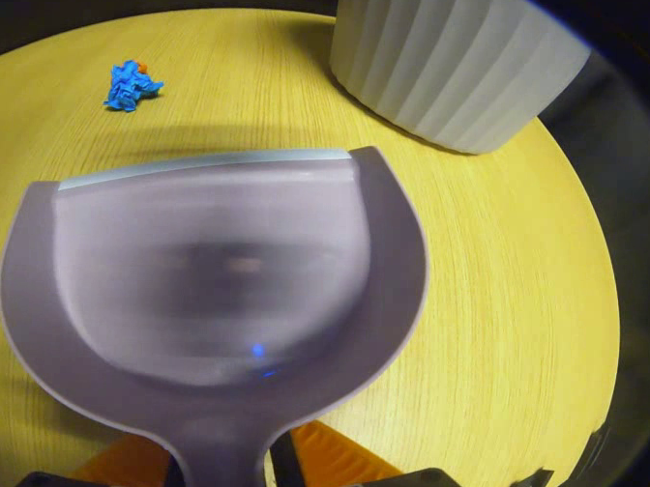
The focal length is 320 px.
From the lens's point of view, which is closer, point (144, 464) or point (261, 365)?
point (144, 464)

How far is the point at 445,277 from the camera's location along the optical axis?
0.593ft

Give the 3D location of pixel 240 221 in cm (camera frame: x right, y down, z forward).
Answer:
(-4.4, -1.3, 15.9)

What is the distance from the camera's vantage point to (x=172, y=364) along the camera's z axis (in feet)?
0.407

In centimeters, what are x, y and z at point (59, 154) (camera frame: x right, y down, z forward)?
(-18.4, -8.6, 15.7)

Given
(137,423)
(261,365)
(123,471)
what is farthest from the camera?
(261,365)

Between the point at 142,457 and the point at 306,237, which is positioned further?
the point at 306,237

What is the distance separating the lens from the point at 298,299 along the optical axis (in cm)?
15.3

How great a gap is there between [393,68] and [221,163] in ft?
0.459

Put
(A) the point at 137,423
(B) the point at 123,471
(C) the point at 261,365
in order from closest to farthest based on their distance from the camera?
1. (B) the point at 123,471
2. (A) the point at 137,423
3. (C) the point at 261,365

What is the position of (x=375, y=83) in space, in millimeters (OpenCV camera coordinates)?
(47, -132, 199)

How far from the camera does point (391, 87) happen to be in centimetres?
19.3

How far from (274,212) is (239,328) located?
0.072m

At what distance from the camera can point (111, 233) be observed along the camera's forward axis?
0.452 ft

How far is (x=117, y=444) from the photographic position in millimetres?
75

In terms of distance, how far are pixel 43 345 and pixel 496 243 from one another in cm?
28.5

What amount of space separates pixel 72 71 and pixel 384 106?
1.051ft

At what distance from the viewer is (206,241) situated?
151mm

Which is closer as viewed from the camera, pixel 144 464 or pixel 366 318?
pixel 144 464

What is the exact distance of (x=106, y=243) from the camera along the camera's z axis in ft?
0.445

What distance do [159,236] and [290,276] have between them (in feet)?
0.242

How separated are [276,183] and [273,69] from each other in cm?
16.1

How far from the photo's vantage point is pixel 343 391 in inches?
4.55
